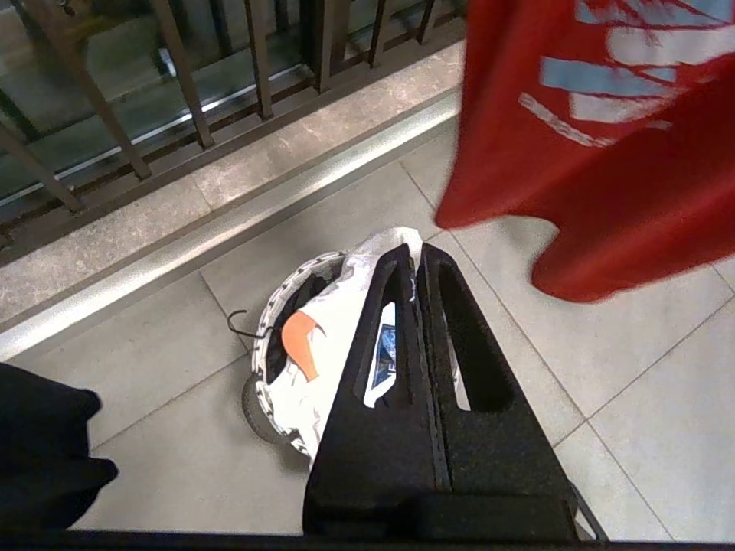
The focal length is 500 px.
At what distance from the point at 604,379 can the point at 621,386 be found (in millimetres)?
45

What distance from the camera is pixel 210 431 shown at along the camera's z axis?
1.032m

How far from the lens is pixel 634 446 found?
1.174m

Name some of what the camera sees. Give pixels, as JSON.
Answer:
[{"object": "laundry basket", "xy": [260, 345]}]

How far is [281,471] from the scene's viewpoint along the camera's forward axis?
1023 millimetres

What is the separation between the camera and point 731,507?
1.156 metres

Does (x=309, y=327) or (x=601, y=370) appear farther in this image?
(x=601, y=370)

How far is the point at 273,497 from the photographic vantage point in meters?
1.010

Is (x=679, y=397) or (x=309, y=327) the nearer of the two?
(x=309, y=327)

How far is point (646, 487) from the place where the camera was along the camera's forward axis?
1.148m

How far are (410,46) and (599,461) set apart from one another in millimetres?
1025

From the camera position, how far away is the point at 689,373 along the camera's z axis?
4.082 feet

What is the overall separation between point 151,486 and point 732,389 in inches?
54.20

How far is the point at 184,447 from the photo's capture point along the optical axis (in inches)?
40.00

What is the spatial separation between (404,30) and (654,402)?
41.31 inches

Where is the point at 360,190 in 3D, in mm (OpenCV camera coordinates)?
(-18, -217, 1275)

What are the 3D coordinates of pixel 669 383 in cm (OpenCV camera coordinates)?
(75.2, 26.7, 123.1)
